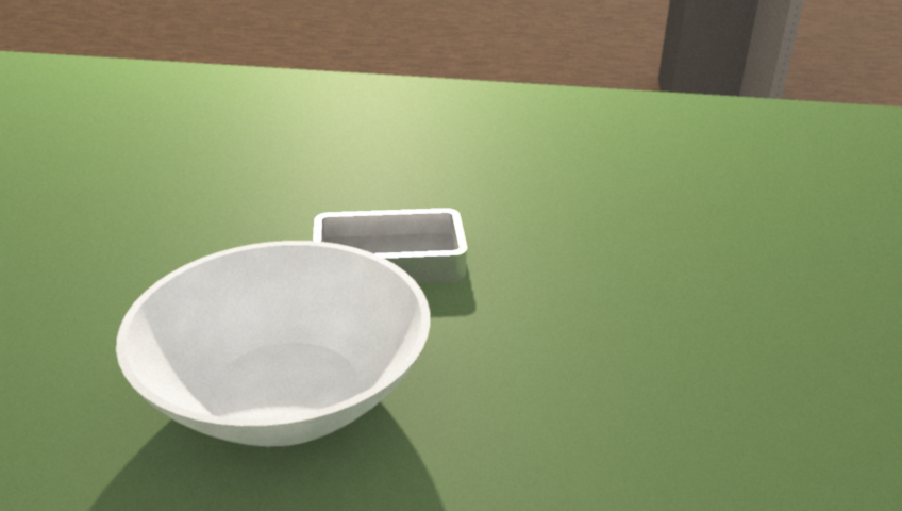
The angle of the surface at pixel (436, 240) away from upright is 90 deg.
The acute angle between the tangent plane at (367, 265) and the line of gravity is 21 deg.
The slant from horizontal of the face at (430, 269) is 90 deg.
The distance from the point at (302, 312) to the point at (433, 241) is 8.7 cm.
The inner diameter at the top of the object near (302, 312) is 10.0 cm.
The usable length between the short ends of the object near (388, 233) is 6.1 cm.
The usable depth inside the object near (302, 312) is 3.1 cm.
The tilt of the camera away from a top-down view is 58 deg.
